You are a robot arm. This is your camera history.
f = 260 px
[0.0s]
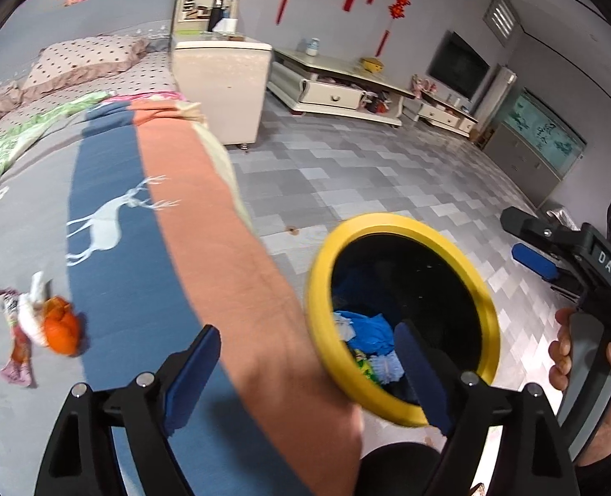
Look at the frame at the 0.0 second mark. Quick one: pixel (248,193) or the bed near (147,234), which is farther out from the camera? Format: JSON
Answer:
{"result": "pixel (248,193)"}
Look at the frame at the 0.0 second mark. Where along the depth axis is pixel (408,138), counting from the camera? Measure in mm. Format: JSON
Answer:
{"result_mm": 2365}
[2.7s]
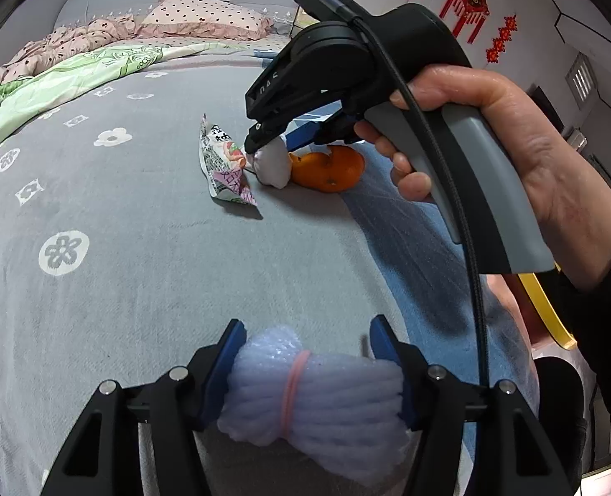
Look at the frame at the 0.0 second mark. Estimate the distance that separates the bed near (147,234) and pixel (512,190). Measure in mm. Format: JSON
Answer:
{"result_mm": 4396}
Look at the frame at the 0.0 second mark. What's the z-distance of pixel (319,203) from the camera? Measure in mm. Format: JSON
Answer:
{"result_mm": 1210}
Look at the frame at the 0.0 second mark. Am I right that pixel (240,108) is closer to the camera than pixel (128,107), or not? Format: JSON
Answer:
{"result": false}
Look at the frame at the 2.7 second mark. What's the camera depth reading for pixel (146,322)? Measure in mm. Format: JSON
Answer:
{"result_mm": 110}
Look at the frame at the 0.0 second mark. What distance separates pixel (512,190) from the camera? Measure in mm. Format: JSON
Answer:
{"result_mm": 2937}
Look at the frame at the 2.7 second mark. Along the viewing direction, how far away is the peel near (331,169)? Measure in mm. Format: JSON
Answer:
{"result_mm": 199}
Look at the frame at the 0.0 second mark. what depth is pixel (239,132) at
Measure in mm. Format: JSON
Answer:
{"result_mm": 1230}
